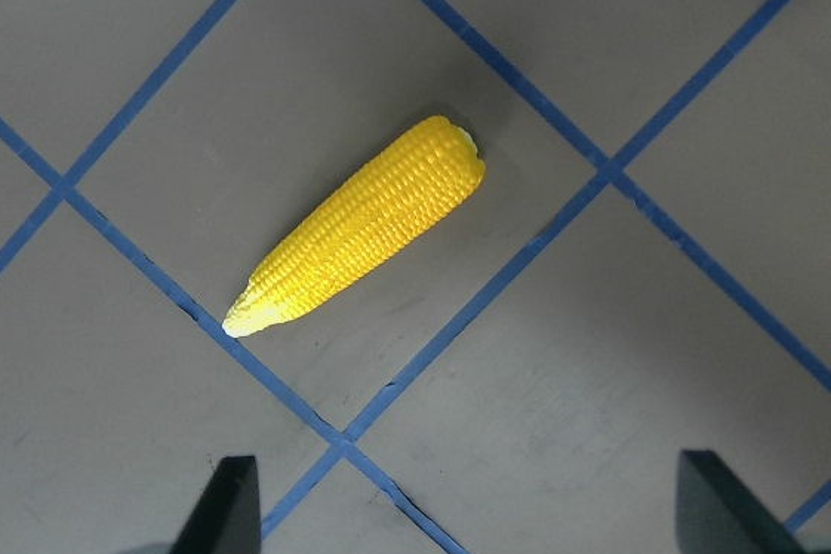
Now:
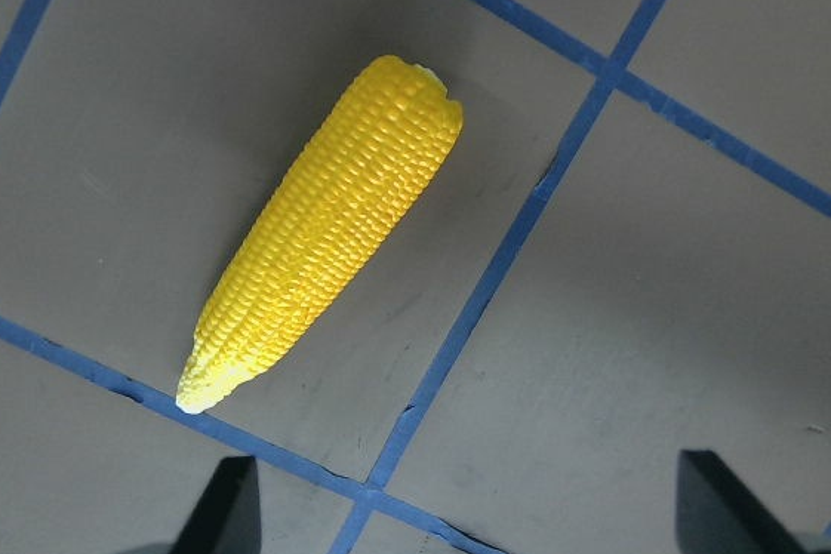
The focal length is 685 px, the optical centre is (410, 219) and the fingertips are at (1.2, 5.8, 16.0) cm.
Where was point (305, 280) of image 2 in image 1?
[338, 259]
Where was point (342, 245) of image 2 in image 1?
[371, 241]
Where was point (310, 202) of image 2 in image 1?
[356, 204]
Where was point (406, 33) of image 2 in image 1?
[462, 103]
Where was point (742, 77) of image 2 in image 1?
[714, 200]
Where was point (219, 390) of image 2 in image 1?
[255, 324]
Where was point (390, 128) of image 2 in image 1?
[426, 167]
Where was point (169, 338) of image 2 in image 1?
[230, 279]
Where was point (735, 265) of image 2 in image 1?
[676, 345]
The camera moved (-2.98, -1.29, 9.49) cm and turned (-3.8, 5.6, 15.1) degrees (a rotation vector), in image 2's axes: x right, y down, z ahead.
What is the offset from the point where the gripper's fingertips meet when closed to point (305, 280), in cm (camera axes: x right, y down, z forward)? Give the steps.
In image 1: (338, 259)
Lens distortion: small
Corrected for the turn = (338, 259) rotated by (3.8, -5.6, -15.1) degrees = (278, 241)
Parallax in y = 241 - 280 = -39 px
Pixels from centre = 241 - 219 = 22 px
Depth = (focal length * move down - pixels from centre * move ahead) / parallax = (685 * (-1.29) - 22 * 9.49) / (-39) = (-883.65 - 208.78) / (-39) = -1092.43 / (-39) = 28.0 cm
Right of the camera = (x - centre x) * depth / focal length = (305 - 410) * 28.0 / 685 = -4.3 cm
Down from the camera = (y - centre y) * depth / focal length = (280 - 219) * 28.0 / 685 = 2.5 cm
Offset = (right, down, depth) - fingertips = (-4.3, 2.5, 28.0) - (1.2, 5.8, 16.0) = (-5.5, -3.3, 12.0) cm
Is that point where the fingertips would close? no
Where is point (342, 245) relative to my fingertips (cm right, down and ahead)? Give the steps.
In image 1: (371, 241)
Lens distortion: small
Corrected for the turn = (371, 241) rotated by (3.8, -5.6, -15.1) degrees = (305, 214)
Parallax in x = 305 - 342 = -37 px
Pixels from centre = 305 - 410 = -105 px
Depth = (focal length * move right - pixels from centre * move ahead) / parallax = (685 * (-2.98) - (-105) * 9.49) / (-37) = (-2041.3 - (-996.45)) / (-37) = -1044.85 / (-37) = 28.2 cm
Right of the camera = (x - centre x) * depth / focal length = (342 - 410) * 28.2 / 685 = -2.8 cm
Down from the camera = (y - centre y) * depth / focal length = (245 - 219) * 28.2 / 685 = 1.1 cm
Offset = (right, down, depth) - fingertips = (-2.8, 1.1, 28.2) - (1.2, 5.8, 16.0) = (-4.0, -4.7, 12.2) cm
Is that point where the fingertips would close? no
